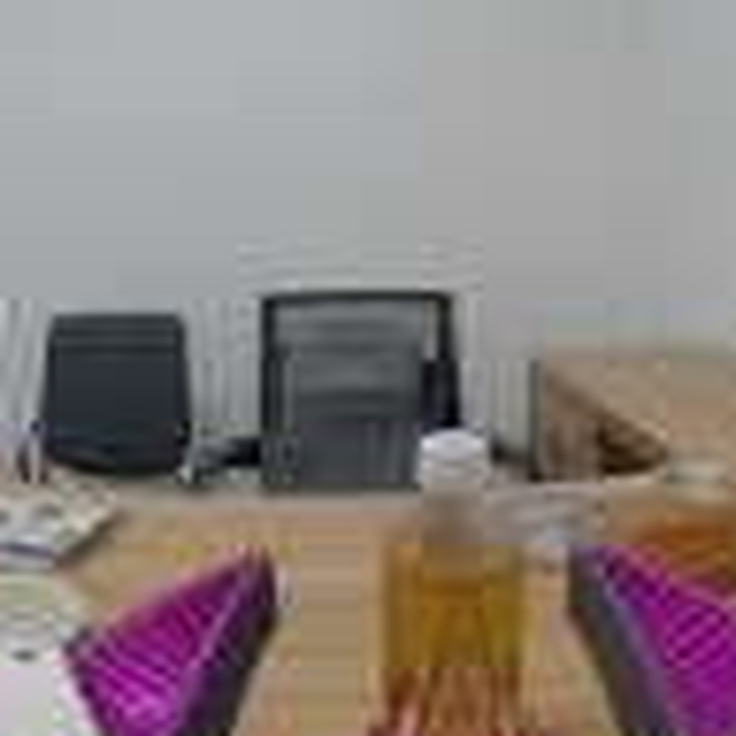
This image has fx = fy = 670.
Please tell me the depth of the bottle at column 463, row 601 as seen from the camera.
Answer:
9.8in.
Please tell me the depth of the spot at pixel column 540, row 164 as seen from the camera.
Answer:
67.5in.
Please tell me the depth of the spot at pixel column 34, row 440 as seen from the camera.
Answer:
59.8in.
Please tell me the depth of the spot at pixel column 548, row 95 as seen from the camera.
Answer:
66.3in.
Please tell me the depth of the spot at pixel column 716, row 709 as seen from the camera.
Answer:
3.1in.
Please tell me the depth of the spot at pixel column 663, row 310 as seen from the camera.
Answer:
66.6in.
